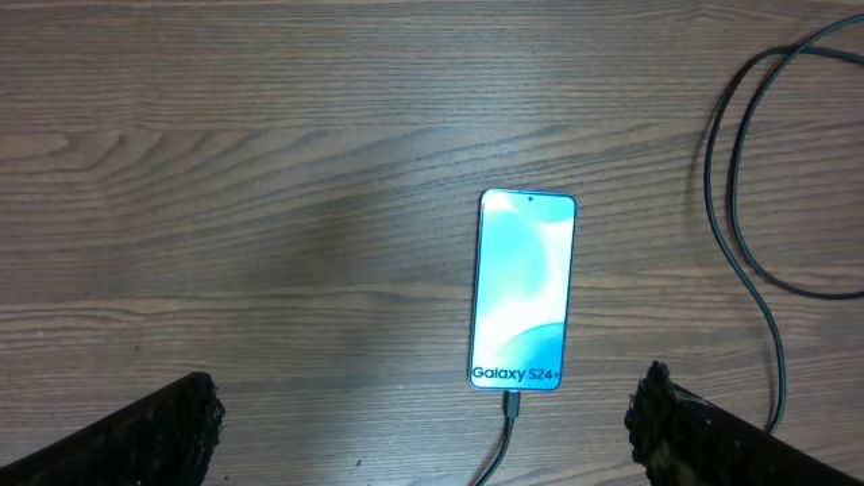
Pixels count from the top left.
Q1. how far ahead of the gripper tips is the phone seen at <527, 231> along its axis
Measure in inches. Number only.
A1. 9.4

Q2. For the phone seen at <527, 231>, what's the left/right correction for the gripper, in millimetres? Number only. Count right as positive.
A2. +73

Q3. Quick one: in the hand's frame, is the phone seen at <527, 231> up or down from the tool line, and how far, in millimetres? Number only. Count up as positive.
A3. -69

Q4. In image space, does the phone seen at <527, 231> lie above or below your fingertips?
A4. above

